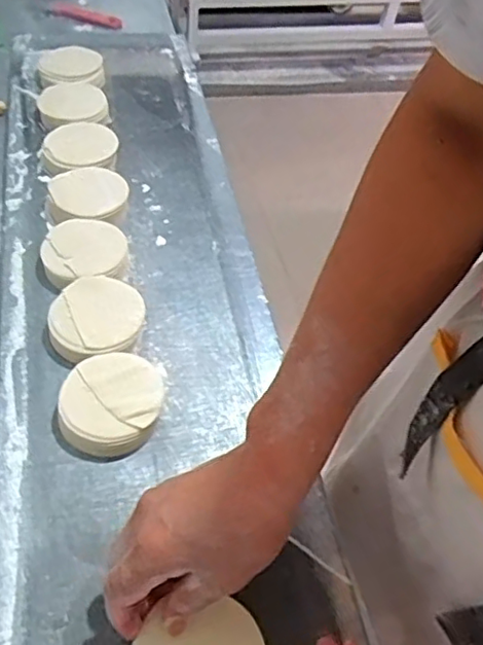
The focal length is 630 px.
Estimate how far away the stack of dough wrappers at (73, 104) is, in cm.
82.2
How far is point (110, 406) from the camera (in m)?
0.533
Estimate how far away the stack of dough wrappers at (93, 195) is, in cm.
70.9
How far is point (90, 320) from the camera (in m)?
0.589
